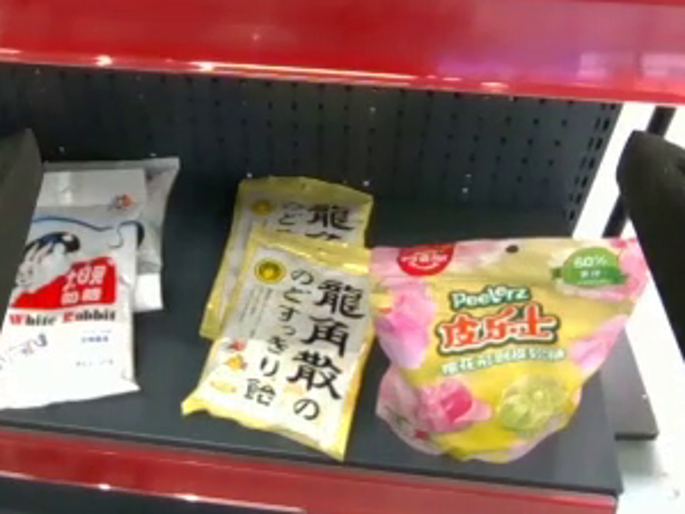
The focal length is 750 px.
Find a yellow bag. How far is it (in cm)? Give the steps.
Location: (294, 345)
Endpoints: (224, 317), (365, 358)
Size in pixels = sqrt((365 - 224)^2 + (358 - 317)^2) = 147 px
Real size ≈ 12.2 cm
Depth = focal length * real size / size in pixels = 750 * 12.2 / 147 = 62.2 cm
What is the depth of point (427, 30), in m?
0.270
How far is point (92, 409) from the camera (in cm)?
60.8
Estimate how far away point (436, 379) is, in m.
0.522
